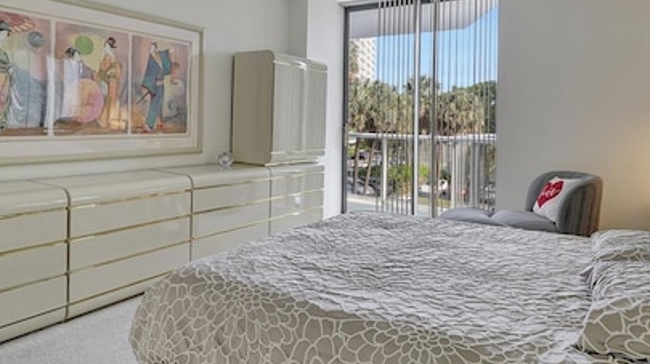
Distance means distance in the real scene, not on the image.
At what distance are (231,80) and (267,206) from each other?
1.22 metres

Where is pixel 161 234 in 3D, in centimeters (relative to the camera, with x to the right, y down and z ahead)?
(-112, 36, 321)

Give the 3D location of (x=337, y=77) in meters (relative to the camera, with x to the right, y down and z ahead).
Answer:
(0.14, -1.23, 5.44)

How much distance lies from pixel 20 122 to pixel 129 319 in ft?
4.44

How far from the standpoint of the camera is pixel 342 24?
5.42 m

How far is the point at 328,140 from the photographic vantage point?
17.5 feet

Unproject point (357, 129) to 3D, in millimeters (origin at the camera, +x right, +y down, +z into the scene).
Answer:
(368, -633, 5497)

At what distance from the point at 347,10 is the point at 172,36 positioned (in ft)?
8.16

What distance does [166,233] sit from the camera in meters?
3.24

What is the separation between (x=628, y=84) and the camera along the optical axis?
156 inches

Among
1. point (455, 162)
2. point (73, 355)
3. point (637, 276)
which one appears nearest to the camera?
point (637, 276)

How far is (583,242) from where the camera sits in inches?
102

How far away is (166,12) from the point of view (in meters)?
3.58

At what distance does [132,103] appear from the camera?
11.1 ft

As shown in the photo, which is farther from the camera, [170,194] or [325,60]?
[325,60]

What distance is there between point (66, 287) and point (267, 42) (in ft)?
9.91

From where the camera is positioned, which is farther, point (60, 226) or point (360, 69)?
point (360, 69)

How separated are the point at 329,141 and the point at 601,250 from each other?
3610mm

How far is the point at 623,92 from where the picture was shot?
3.99 metres

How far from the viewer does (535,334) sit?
1.46 metres

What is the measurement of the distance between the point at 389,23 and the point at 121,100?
3.11 m

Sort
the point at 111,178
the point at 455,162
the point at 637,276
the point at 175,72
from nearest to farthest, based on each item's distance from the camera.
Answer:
the point at 637,276 < the point at 111,178 < the point at 175,72 < the point at 455,162

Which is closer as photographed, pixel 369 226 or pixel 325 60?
pixel 369 226
